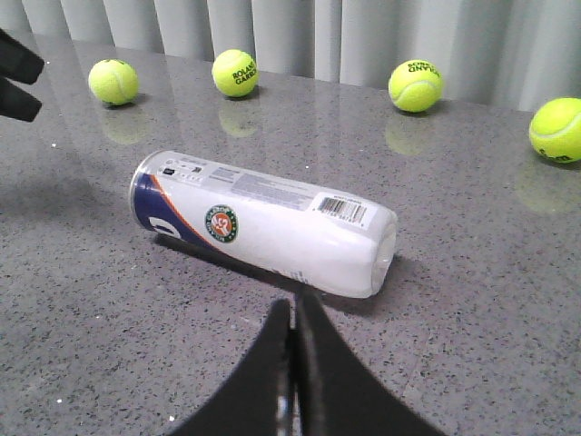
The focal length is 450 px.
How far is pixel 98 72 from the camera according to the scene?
64.2cm

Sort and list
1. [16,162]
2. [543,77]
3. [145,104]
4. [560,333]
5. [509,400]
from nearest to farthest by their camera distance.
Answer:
[509,400], [560,333], [16,162], [543,77], [145,104]

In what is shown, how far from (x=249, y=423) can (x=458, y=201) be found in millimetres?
410

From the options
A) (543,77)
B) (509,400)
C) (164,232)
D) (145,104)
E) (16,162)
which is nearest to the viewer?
(509,400)

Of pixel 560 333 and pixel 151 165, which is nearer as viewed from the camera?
pixel 560 333

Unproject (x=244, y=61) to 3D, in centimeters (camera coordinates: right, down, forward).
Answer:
(-6.2, -21.2, 65.2)

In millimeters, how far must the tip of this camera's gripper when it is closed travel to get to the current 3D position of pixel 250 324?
209

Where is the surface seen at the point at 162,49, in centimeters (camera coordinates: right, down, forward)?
(-26.0, -33.0, 93.9)

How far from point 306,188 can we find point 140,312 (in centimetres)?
15.3

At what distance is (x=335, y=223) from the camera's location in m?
0.301

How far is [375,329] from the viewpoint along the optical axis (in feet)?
1.017

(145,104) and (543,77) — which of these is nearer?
(543,77)

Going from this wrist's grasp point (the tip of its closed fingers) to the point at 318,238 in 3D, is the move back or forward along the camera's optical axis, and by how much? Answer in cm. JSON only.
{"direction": "forward", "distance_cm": 18.6}

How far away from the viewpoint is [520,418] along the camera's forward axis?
254 mm

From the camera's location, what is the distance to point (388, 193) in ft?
1.475

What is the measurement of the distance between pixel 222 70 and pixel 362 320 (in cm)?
46.0

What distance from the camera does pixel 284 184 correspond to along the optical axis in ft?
1.085

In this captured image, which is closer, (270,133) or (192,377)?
(192,377)

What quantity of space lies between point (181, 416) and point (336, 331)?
0.207 meters

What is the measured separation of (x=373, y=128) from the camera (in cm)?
57.9

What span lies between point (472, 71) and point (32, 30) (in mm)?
1002

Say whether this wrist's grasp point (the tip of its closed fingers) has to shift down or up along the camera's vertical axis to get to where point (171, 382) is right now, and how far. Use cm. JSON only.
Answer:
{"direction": "down", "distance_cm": 7.8}

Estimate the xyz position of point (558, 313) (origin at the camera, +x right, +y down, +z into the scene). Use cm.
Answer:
(18.9, 7.4, 31.5)

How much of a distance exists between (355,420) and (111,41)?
1098mm

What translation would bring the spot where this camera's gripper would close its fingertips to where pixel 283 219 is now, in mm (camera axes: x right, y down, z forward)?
(-6, -24, 196)

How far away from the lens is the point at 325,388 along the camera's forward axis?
0.073m

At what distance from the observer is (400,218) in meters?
0.414
